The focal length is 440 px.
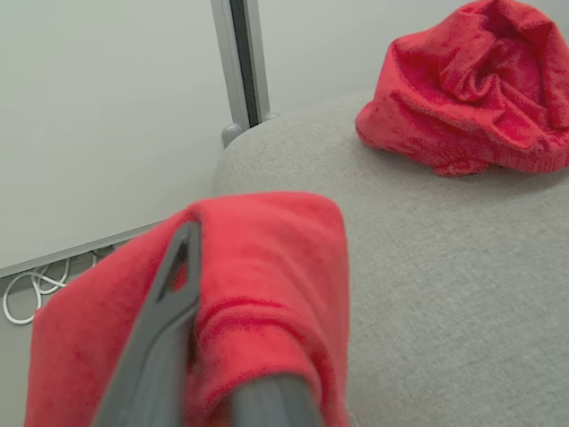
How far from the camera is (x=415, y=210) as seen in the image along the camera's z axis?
32.6 cm

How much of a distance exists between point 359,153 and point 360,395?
22.3 centimetres

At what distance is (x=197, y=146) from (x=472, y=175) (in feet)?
1.805

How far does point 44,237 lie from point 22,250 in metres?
0.051

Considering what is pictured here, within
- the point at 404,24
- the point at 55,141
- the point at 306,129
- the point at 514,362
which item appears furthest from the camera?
the point at 404,24

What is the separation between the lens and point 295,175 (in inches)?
15.90

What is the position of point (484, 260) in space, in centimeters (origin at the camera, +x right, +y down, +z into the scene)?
(11.7, 2.8, 28.0)

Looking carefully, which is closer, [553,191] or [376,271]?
[376,271]

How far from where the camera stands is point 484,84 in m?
0.312

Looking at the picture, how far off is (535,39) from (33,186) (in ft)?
2.410

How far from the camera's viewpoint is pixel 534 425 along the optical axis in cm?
20.7

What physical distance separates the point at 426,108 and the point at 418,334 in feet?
0.495

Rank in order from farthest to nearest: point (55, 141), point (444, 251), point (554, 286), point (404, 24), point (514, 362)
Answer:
1. point (404, 24)
2. point (55, 141)
3. point (444, 251)
4. point (554, 286)
5. point (514, 362)

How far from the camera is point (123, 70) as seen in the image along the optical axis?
678mm

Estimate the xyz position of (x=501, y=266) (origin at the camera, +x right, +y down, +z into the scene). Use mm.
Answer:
(124, 31, 274)

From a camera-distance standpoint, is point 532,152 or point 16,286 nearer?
point 532,152

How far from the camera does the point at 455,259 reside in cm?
28.3

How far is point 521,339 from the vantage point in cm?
23.7

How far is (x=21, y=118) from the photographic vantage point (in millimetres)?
654

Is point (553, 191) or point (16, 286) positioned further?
point (16, 286)

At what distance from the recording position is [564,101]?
0.988ft

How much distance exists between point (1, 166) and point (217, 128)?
38.3cm

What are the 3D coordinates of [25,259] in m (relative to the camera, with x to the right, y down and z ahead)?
(-0.505, 0.091, 0.782)
